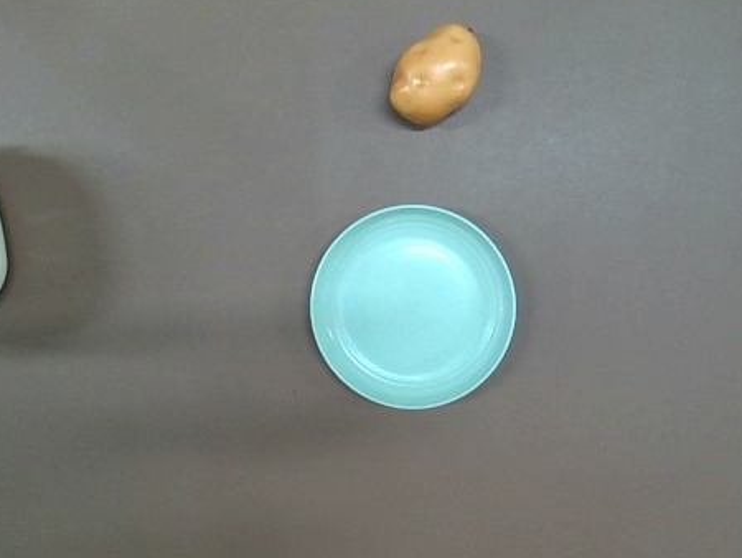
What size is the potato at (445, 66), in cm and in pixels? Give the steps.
Actual size ≈ 9.1 cm
Edge pixels: (399, 113), (475, 37)
Size in the image = sqrt((475 - 399)^2 + (113 - 37)^2) = 107 px
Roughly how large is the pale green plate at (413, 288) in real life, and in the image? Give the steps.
Actual size ≈ 19.9 cm
Edge pixels: (310, 307), (515, 307)
Size in the image = 515 - 310 = 205 px
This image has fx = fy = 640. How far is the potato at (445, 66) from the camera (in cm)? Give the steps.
Depth = focal length * actual size / size in the image = 640 * 9.1 / 107 = 54.4 cm
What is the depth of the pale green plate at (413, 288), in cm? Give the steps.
Depth = focal length * actual size / size in the image = 640 * 19.9 / 205 = 62.1 cm
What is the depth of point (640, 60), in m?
0.592
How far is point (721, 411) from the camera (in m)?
0.660
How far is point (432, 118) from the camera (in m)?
0.572
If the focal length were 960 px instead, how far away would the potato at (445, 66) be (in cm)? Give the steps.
Depth = focal length * actual size / size in the image = 960 * 9.1 / 107 = 81.6 cm
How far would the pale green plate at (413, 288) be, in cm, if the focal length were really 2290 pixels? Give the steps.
Depth = focal length * actual size / size in the image = 2290 * 19.9 / 205 = 222.3 cm
